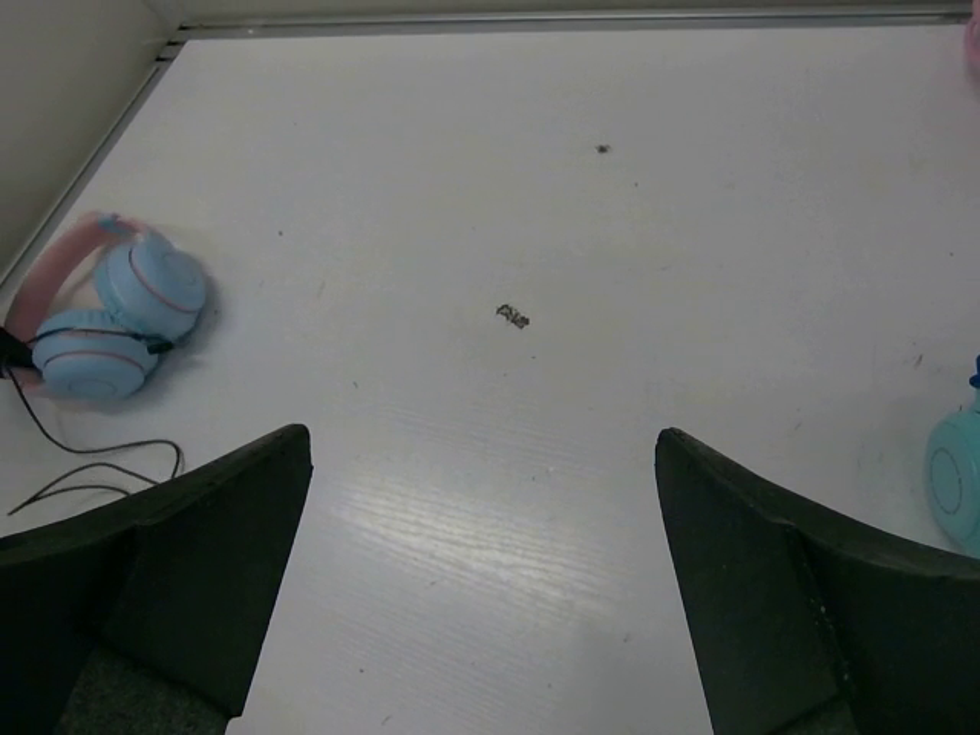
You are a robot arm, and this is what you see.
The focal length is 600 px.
Q1. How far sideways must you move the gripper to be aligned with the headphones at [107, 314]?
A1. 31 centimetres to the left

Q2. what's the forward distance to the headphones at [107, 314] from the fingertips along the gripper's axis
A2. Around 25 centimetres

